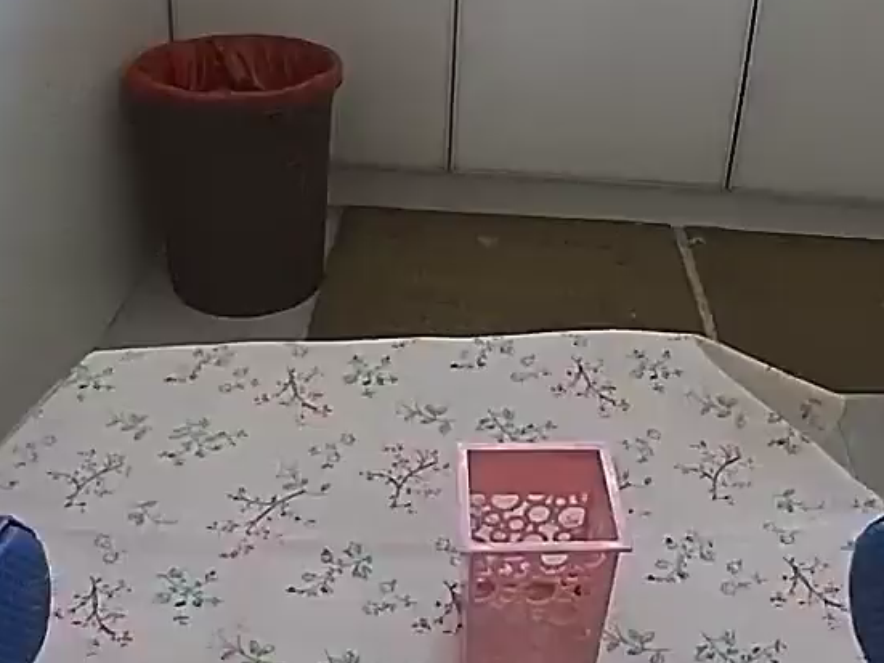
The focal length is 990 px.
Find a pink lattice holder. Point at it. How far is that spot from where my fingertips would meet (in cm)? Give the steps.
Where the fingertips would meet: at (453, 510), depth ≈ 13.1 cm
Pink lattice holder: at (539, 504), depth ≈ 49.4 cm
Forward = object depth - fingertip depth = 49.4 - 13.1 = 36.3 cm
Right of the fingertips ≈ 4.3 cm
Down from the fingertips ≈ 9.4 cm
Straight-line distance = sqrt(forward^2 + right^2 + down^2) = sqrt(36.3^2 + 4.3^2 + 9.4^2) = 37.7 cm
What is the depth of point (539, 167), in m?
1.422
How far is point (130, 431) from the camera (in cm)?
63.2
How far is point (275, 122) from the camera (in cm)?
110.6
